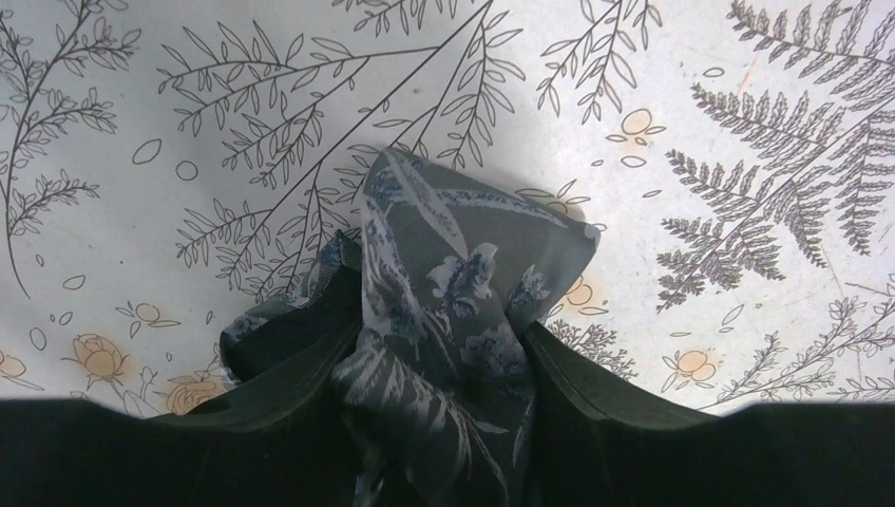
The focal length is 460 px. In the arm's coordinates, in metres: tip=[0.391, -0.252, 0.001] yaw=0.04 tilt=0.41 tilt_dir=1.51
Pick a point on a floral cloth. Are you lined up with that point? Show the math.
Floral cloth: pixel (464, 279)
Spot straight below the gripper: (443, 315)
Error right in the image ≈ 0.004 m
Error up in the image ≈ 0.031 m
Image right, in the arm's axes = (cos(yaw), sin(yaw)) = (cos(0.04), sin(0.04)) = (0.999, 0.040)
Image up, in the arm's axes = (-sin(yaw), cos(yaw)) = (-0.040, 0.999)
Move = error right × image right + error up × image up = 0.004 × (0.999, 0.040) + 0.031 × (-0.040, 0.999) = (0.003, 0.031) m
New position = tip + move = (0.391, -0.252) + (0.003, 0.031) = (0.394, -0.221) m
Distance to move = √(0.003² + 0.031²) = 0.031 m
Lined up (within 0.02 m)? 0.031 ≥ 0.02, so no
